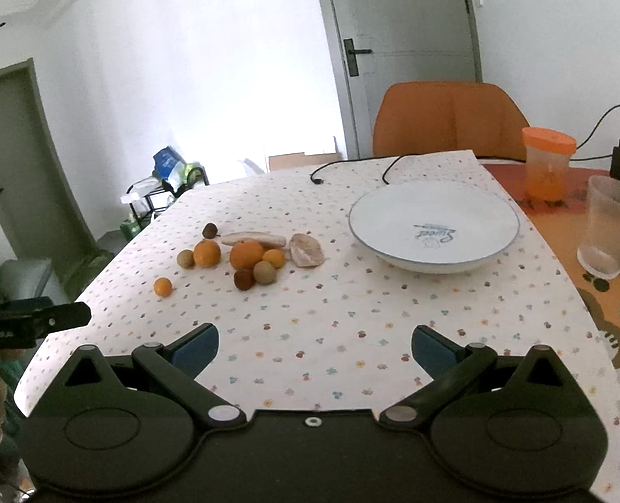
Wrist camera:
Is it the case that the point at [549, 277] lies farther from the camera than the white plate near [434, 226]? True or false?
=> False
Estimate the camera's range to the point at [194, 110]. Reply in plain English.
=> 1.748 metres, roughly.
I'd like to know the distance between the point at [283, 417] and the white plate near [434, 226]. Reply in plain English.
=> Approximately 0.353 metres.
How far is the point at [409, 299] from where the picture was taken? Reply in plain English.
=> Its depth is about 0.276 metres.
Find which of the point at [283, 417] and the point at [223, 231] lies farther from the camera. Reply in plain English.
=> The point at [223, 231] is farther.
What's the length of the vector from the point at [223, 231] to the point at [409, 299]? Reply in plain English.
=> They're about 0.313 metres apart.
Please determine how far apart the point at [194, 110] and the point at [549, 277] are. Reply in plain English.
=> About 2.051 metres.
